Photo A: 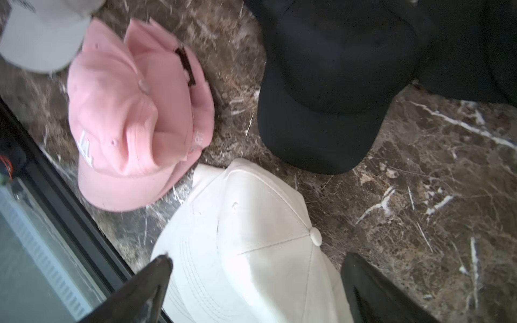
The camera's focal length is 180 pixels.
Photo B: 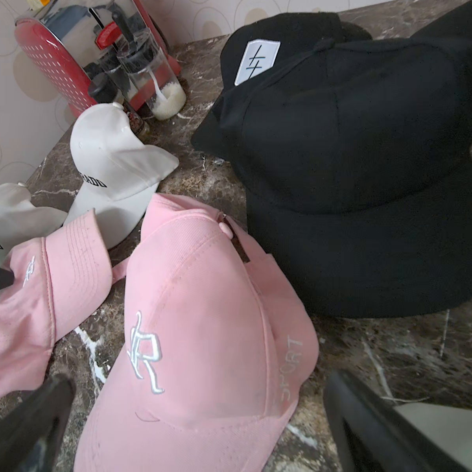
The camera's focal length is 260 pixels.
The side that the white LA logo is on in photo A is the left.
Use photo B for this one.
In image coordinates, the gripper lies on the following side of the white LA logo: right.
